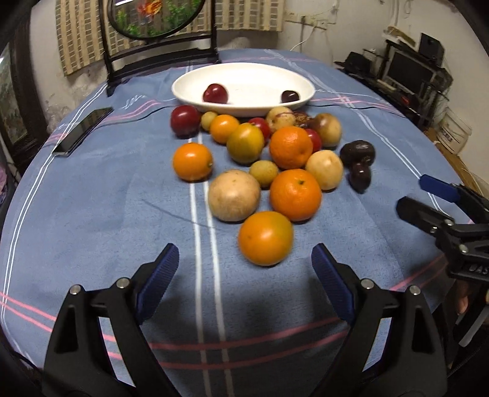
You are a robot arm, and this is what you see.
- Compare the depth of the dark red plum at <185, 120> and the lone orange at <193, 162>. Which is farther? Format: JSON
- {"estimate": "dark red plum"}
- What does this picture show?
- Black gripper fingers reach over a table with a blue striped cloth, where assorted round fruits are gathered in front of a white dish.
- Which is at a greater distance from the camera, the blue striped tablecloth at <92, 198> or the white oval plate at <244, 76>? Format: JSON
- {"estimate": "white oval plate"}
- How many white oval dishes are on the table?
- One
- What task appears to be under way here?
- Picking up or sorting fruit
- Before I pick it up, is the tan round fruit at <234, 195> wider than 5.5 centimetres? Format: JSON
- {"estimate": false}
